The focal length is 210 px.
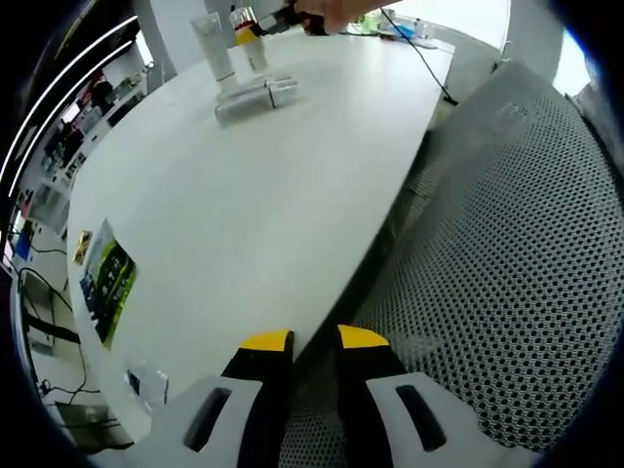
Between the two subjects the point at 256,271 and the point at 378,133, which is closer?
the point at 256,271

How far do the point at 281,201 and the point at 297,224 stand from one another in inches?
1.09

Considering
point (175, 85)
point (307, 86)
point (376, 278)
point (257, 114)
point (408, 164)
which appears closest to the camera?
point (376, 278)

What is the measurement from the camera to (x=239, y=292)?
0.14 metres

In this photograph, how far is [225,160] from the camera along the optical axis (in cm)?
20.4

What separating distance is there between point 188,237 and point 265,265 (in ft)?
0.27

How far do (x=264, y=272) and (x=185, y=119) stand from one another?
1.142ft

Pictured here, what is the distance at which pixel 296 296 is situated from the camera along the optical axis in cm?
13.2

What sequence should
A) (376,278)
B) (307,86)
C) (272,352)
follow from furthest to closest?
(307,86)
(376,278)
(272,352)

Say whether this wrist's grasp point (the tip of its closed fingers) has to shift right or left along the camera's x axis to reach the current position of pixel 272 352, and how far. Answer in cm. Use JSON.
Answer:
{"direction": "left", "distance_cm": 1.8}

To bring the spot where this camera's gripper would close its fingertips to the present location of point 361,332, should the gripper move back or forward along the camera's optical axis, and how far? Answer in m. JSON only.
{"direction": "back", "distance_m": 0.026}

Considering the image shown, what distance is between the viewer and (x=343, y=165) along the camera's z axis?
7.18 inches

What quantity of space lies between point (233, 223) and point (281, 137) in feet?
0.37

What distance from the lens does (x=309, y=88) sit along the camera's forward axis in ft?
0.90

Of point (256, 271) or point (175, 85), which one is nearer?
point (256, 271)

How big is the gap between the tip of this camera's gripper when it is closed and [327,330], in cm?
1.6

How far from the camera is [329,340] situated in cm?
12.4

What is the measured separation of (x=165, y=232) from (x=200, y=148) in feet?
0.41

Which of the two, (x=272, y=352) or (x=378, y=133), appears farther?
(x=378, y=133)

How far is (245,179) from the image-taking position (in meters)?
0.18

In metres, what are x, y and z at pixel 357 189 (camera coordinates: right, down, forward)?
(0.035, -0.037, 0.168)

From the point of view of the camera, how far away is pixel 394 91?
259 mm

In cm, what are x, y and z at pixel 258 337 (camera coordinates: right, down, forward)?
(-3.0, 5.5, 9.7)

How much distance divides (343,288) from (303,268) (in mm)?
30

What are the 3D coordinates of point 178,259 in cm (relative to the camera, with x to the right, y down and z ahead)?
(-12.0, 2.3, 15.2)

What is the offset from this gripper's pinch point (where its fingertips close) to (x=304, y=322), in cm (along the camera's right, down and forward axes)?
(-0.5, 0.6, 0.0)

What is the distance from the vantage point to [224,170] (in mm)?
196
